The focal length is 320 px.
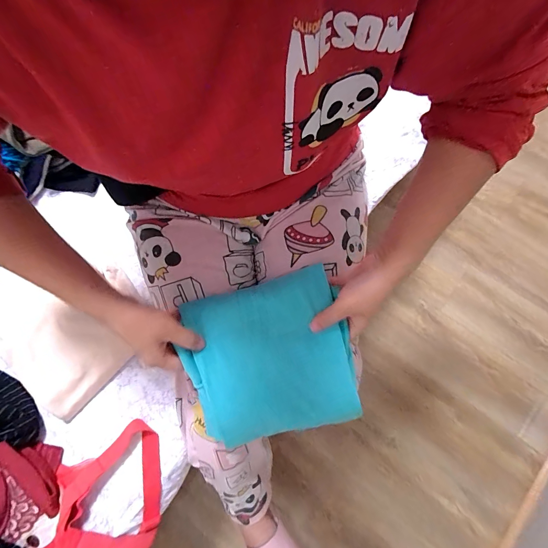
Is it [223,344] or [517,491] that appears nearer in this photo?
[223,344]

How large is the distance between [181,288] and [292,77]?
29.3 centimetres

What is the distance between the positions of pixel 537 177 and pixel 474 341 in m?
0.589

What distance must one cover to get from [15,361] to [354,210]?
59.9cm

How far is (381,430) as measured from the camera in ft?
2.780

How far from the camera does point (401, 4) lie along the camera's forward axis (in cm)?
18.2

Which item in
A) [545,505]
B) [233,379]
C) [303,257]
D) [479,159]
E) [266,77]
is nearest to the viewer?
[266,77]

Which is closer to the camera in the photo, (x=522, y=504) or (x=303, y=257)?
(x=303, y=257)

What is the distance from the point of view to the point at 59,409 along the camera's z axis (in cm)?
48.5

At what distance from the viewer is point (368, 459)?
83.1 cm

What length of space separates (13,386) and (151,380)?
0.222 m

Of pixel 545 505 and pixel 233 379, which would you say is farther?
pixel 545 505

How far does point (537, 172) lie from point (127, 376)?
129.8 cm

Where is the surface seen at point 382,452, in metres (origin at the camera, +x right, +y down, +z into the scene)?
(0.285, 0.471, 0.833)

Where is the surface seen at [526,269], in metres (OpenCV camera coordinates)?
(0.731, -0.013, 0.918)

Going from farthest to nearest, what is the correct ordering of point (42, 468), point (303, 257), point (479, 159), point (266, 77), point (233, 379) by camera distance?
1. point (42, 468)
2. point (303, 257)
3. point (233, 379)
4. point (479, 159)
5. point (266, 77)

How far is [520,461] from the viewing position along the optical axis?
0.820m

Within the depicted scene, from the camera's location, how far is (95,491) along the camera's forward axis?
18.74 inches

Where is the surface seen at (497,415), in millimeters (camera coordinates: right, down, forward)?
(603, 381, 854)

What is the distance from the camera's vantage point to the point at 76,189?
592 mm

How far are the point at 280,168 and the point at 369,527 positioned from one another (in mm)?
922

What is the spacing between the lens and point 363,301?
345mm

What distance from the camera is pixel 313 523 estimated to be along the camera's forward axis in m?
0.805
